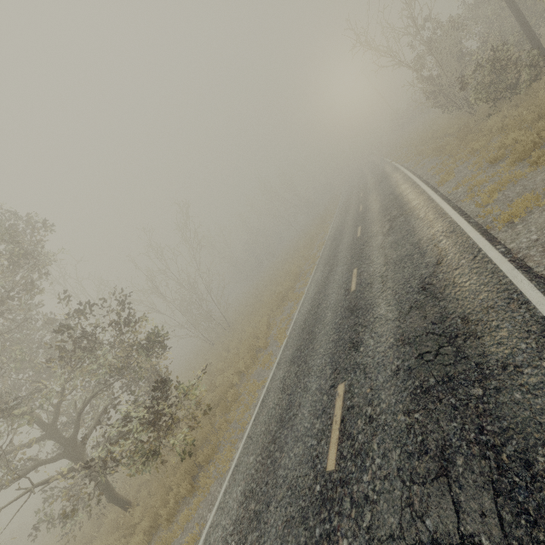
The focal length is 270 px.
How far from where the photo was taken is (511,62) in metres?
11.2

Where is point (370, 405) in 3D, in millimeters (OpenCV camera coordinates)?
(1705, 2331, 4766)

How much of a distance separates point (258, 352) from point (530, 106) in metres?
14.4

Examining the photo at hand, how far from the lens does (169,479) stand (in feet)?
30.5

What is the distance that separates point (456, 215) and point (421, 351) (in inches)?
204

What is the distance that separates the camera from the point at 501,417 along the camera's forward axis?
315 cm

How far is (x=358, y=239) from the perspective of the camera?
13711 mm

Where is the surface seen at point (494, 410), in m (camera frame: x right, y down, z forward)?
(2.66, 1.65, 3.27)

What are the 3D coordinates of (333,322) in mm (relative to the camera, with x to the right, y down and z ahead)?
(1917, 1568, 8578)

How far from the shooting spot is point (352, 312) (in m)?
8.00

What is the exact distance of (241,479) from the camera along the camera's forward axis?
6180mm

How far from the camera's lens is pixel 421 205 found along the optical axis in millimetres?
10711

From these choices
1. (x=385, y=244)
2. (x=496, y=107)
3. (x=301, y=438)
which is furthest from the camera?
(x=496, y=107)

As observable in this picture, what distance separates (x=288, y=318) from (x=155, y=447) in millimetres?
7762

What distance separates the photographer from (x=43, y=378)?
1332cm

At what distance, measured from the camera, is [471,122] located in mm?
14336

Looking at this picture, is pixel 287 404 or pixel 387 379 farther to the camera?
pixel 287 404

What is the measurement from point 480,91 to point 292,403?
14811 millimetres

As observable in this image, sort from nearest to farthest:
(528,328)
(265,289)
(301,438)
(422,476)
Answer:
(422,476) → (528,328) → (301,438) → (265,289)

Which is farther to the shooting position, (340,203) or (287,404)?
(340,203)

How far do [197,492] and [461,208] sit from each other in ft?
36.7

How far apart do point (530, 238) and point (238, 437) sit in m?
8.77
